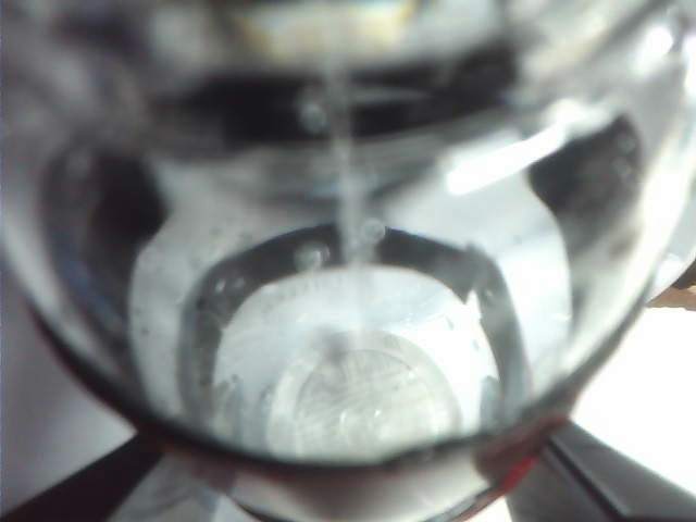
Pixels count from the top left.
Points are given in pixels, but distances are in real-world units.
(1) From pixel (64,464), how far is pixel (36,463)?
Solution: 1.4 centimeters.
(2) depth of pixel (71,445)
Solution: 20.2 centimeters.
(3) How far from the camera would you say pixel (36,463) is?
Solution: 19.9 centimeters.
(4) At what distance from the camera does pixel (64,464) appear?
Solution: 19.6 centimeters.
